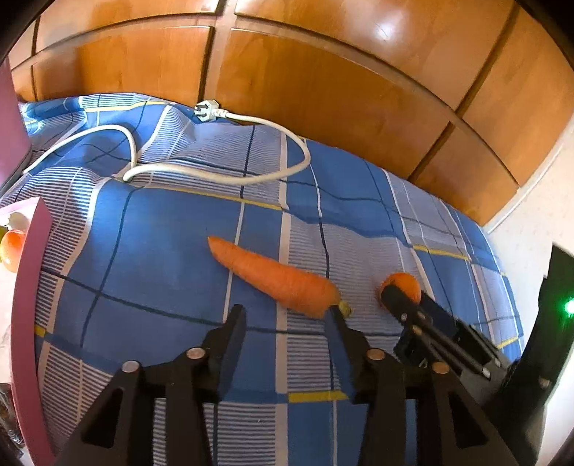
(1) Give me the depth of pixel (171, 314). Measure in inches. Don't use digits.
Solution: five inches
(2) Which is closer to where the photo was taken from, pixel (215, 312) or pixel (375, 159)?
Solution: pixel (215, 312)
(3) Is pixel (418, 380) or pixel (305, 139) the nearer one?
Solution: pixel (418, 380)
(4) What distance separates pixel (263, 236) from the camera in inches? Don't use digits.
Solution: seven inches
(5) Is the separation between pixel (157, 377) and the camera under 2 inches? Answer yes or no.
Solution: no
